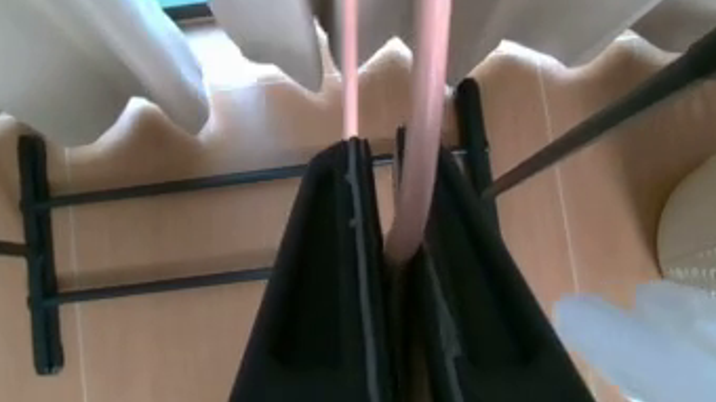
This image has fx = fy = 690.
Query: How far from the surface at (466, 127) is the surface at (582, 11)?
Result: It comes to 265 millimeters.
Query: depth from camera for the surface at (706, 139)
Result: 1214 millimeters from the camera.
Query: How far does the surface at (74, 327) lie from the point of view of this shot?
Result: I'd say 1135 millimeters.
Query: Between the surface at (706, 139) and the surface at (15, 196), what's the distance?
Result: They're about 1199 millimeters apart.
Query: which is nearer, the surface at (582, 11) or the surface at (466, 127)
Result: The surface at (582, 11) is closest.
